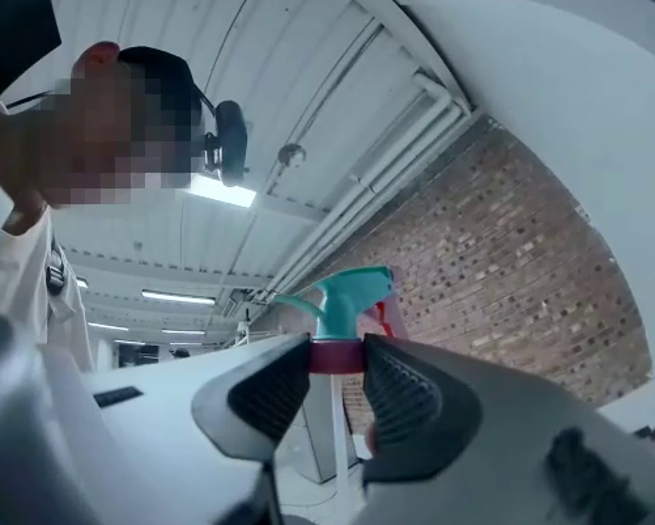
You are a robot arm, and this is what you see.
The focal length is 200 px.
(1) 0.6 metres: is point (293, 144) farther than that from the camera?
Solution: yes
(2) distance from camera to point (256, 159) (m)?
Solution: 1.62 metres
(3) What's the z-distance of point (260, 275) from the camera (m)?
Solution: 3.48 metres
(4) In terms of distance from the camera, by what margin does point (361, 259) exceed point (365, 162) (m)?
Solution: 0.29 metres
